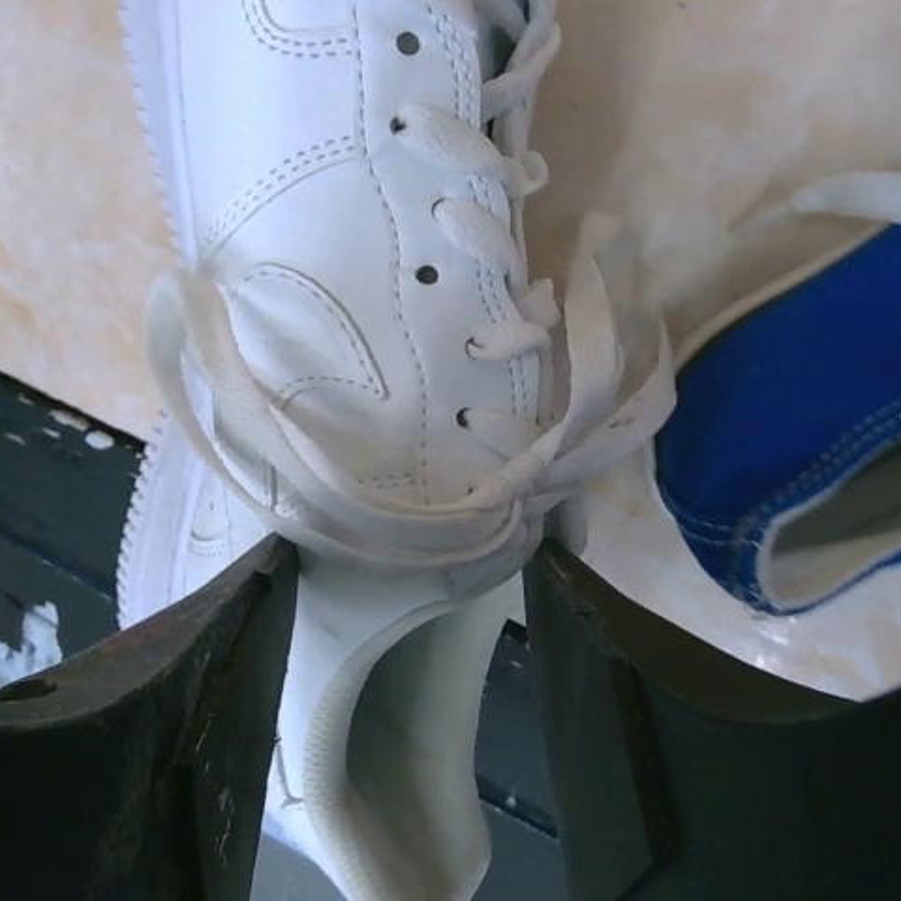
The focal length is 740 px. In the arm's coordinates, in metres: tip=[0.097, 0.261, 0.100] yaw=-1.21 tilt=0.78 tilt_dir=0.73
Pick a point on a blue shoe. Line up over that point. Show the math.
Blue shoe: at (849, 436)
Going straight down, the gripper lands at: (415, 556)
Error right in the picture ~ 0.082 m
Error up in the picture ~ 0.026 m
Picture right, in the arm's axes = (cos(yaw), sin(yaw)) = (cos(-1.21), sin(-1.21)) = (0.353, -0.936)
Picture up, in the arm's axes = (-sin(yaw), cos(yaw)) = (0.936, 0.353)
Move = error right * picture right + error up * picture up = 0.082 * (0.353, -0.936) + 0.026 * (0.936, 0.353) = (0.053, -0.068) m
Target = tip + move = (0.097, 0.261) + (0.053, -0.068) = (0.150, 0.193) m
Distance to move = sqrt(0.053**2 + (-0.068)**2) = 0.086 m
Already lined up (within 0.02 m)? 0.086 >= 0.02, so no
